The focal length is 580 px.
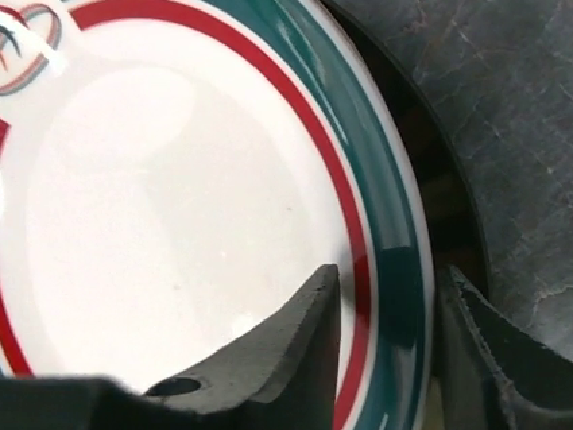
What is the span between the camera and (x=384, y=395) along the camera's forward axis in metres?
0.14

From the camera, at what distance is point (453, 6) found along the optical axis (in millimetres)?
173

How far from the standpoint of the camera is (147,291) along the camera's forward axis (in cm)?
20.4

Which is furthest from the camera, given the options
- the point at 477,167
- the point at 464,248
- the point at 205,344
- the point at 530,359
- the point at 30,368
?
the point at 30,368

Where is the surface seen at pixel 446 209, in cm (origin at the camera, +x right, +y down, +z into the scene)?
(4.3, -0.1, 15.3)

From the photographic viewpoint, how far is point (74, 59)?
194 mm

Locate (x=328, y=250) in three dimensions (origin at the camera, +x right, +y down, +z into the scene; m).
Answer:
(0.011, 0.009, 0.153)

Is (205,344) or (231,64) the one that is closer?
(231,64)

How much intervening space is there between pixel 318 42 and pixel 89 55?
0.09m

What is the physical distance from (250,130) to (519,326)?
10.0 cm

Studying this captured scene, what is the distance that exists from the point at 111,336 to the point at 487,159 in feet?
0.46

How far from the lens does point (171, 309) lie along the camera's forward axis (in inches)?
7.87

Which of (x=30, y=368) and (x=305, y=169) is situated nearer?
(x=305, y=169)

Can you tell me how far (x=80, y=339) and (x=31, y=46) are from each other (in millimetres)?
100

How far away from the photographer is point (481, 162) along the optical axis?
0.569 feet

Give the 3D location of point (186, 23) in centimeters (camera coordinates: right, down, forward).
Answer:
(-2.6, -5.2, 16.4)

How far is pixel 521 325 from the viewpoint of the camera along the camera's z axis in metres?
0.17

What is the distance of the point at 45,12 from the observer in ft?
0.62

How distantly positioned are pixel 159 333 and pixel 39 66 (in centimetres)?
9.4

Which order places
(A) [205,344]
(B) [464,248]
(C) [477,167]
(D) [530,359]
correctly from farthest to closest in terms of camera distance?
(A) [205,344]
(C) [477,167]
(B) [464,248]
(D) [530,359]

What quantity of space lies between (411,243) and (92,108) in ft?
0.39

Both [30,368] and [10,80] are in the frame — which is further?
[30,368]

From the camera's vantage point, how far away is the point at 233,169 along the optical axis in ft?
0.56
